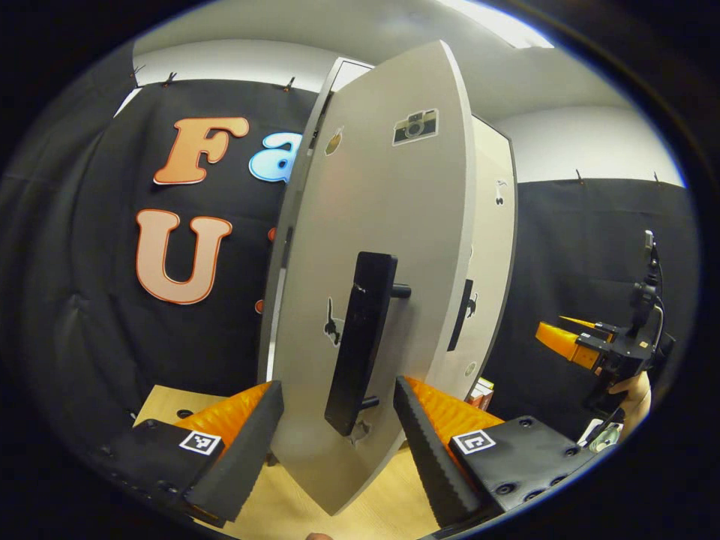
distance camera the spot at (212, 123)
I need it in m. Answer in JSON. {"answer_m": 0.547}
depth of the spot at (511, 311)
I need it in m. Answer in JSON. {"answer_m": 0.902}
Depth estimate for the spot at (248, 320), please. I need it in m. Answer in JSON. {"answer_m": 0.705}
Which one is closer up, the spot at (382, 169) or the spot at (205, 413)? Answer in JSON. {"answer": "spot at (205, 413)"}
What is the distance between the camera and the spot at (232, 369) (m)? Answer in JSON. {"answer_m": 0.704}
